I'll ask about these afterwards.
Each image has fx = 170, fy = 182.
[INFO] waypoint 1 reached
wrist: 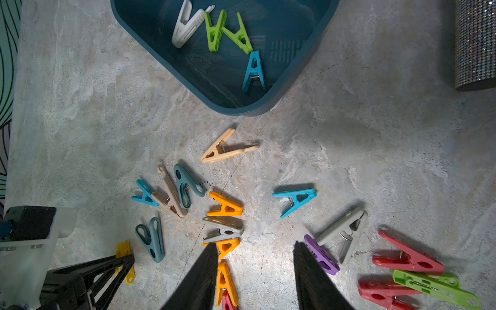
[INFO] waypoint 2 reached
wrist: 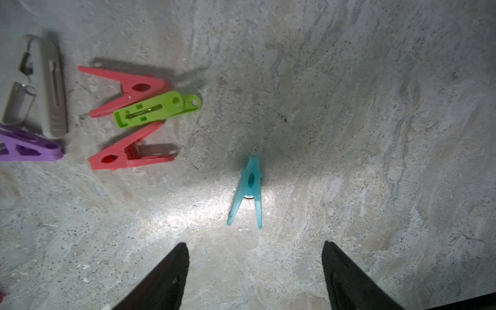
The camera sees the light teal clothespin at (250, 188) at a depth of 5.4 inches.
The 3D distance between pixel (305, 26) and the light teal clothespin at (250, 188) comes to 4.7 inches.
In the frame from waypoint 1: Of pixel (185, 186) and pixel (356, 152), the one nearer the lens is pixel (356, 152).
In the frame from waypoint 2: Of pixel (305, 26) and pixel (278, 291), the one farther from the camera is pixel (278, 291).
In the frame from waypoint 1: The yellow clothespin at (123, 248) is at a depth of 10.4 inches.
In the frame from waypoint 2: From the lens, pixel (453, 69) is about 5.6 inches away.
